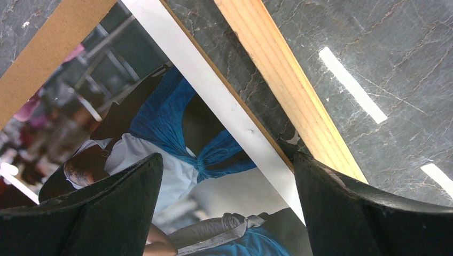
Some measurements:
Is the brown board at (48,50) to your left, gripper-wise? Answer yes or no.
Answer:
yes
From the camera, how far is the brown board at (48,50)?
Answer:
The camera is separated from the brown board at (48,50) by 13.2 cm.
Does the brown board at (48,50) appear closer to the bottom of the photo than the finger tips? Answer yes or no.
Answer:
No.
